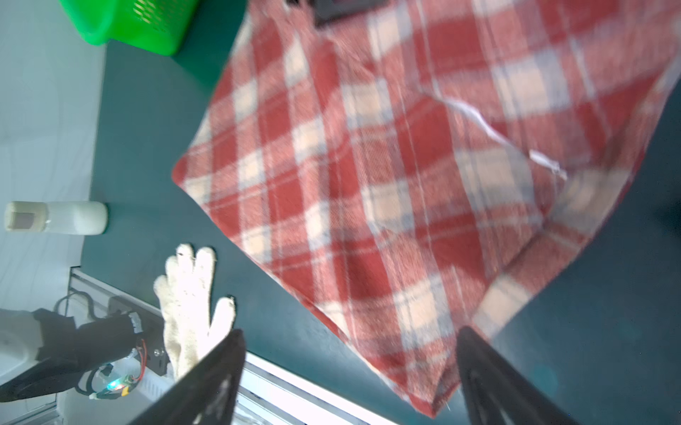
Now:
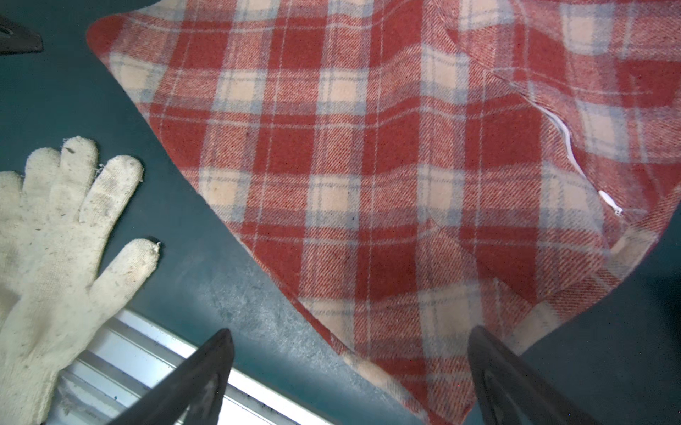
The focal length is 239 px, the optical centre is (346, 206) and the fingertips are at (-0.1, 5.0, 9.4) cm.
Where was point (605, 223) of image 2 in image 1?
[535, 186]
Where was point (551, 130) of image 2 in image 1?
[460, 118]
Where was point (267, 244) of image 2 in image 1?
[289, 271]
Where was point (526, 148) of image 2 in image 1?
[441, 143]
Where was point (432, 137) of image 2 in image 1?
[366, 162]
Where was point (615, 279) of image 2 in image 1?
[582, 236]
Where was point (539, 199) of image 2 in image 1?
[463, 186]
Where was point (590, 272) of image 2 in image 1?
[531, 241]
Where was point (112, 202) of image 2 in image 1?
[205, 279]
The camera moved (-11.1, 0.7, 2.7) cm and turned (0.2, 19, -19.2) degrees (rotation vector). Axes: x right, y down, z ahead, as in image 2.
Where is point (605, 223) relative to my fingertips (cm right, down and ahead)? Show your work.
Match in image 1: (535, 186)
Lens distortion: small
Without the rotation = (535, 186) rotated by (-0.2, -19, 19.2) degrees = (428, 231)
Shift in x = 428 - 605 = -177 px
Pixels from centre = 428 - 346 = 82 px
Depth = (focal length × move right - pixels from centre × move ahead) / shift = (239 × (-11.1) - 82 × 2.7) / (-177) = (-2652.9 - 221.4) / (-177) = -2874.3 / (-177) = 16.2 cm
Right of the camera = (x - centre x) × depth / focal length = (605 - 346) × 16.2 / 239 = 17.6 cm
Down from the camera = (y - centre y) × depth / focal length = (223 - 206) × 16.2 / 239 = 1.2 cm
From the fingertips = (right, down, depth) - fingertips = (17.6, 1.2, 16.2) - (-0.1, 5.0, 9.4) = (17.7, -3.8, 6.8) cm
Would closing now pinch that exact spot? no
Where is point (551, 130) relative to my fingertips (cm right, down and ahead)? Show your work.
Match in image 1: (460, 118)
Lens distortion: small
Without the rotation = (460, 118) rotated by (-0.2, -19, 19.2) degrees = (394, 154)
Shift in x = 394 - 551 = -157 px
Pixels from centre = 394 - 346 = 48 px
Depth = (focal length × move right - pixels from centre × move ahead) / shift = (239 × (-11.1) - 48 × 2.7) / (-157) = (-2652.9 - 129.6) / (-157) = -2782.5 / (-157) = 17.7 cm
Right of the camera ≈ 15.2 cm
Down from the camera ≈ -5.3 cm
From the fingertips = (right, down, depth) - fingertips = (15.2, -5.3, 17.7) - (-0.1, 5.0, 9.4) = (15.3, -10.3, 8.3) cm
Would closing now pinch that exact spot? no
